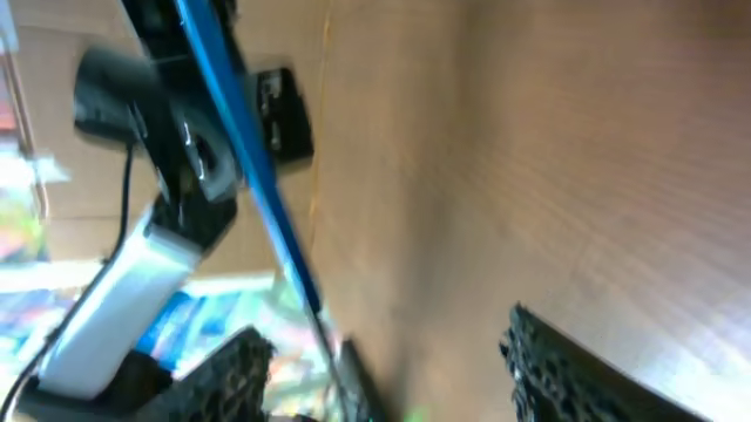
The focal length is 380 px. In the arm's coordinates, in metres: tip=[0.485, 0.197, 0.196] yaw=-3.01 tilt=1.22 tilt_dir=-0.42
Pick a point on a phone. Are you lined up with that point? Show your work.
Phone: pixel (241, 141)
Where the gripper would land if lowered straight down: right of the image
Offset right in the image ≈ -0.060 m
Offset up in the image ≈ 0.064 m
Image right, in the arm's axes = (cos(yaw), sin(yaw)) = (cos(-3.01), sin(-3.01)) = (-0.991, -0.131)
Image up, in the arm's axes = (-sin(yaw), cos(yaw)) = (0.131, -0.991)
Move = offset right · image right + offset up · image up = -0.060 · (-0.991, -0.131) + 0.064 · (0.131, -0.991) = (0.068, -0.056) m
New position = tip + move = (0.485, 0.197) + (0.068, -0.056) = (0.553, 0.141) m
Distance to move = √(0.068² + (-0.056)²) = 0.088 m
Lined up (within 0.02 m)? 0.088 ≥ 0.02, so no
